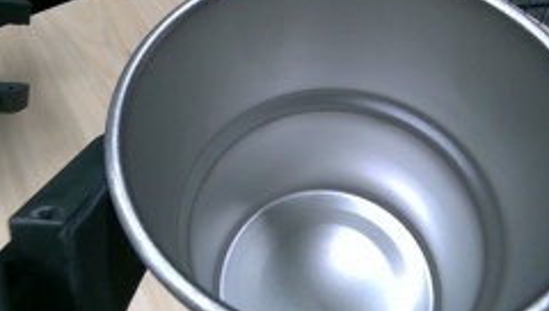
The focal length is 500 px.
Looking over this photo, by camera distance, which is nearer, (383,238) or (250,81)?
(250,81)

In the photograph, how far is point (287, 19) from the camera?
96 millimetres

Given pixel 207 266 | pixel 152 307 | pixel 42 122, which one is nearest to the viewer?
pixel 207 266

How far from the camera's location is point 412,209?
123mm

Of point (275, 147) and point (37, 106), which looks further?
point (37, 106)

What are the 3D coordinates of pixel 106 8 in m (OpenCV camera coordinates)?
(-0.173, -0.152, 0.506)

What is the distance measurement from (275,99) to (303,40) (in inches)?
0.65

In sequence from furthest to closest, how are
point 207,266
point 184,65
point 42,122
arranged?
point 42,122 → point 207,266 → point 184,65

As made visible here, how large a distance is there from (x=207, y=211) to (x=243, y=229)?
0.78 inches

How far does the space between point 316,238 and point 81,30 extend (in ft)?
1.419

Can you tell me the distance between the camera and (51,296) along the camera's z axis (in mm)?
68

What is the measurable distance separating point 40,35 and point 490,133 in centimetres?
48.7

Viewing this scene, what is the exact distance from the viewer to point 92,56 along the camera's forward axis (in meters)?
0.463

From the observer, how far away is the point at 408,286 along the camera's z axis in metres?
0.118

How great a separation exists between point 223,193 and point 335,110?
0.033 m

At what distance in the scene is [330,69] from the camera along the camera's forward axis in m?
0.109

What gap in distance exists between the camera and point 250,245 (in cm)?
12.9

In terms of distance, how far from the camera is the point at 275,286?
12.1 cm

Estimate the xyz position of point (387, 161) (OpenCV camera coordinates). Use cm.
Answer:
(2.8, 0.1, 12.3)

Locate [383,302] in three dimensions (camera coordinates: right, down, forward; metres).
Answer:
(0.025, 0.034, 0.116)

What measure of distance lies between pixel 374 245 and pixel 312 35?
5.7 centimetres

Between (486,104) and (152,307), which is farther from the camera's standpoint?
(152,307)

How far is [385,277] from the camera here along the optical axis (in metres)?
0.120
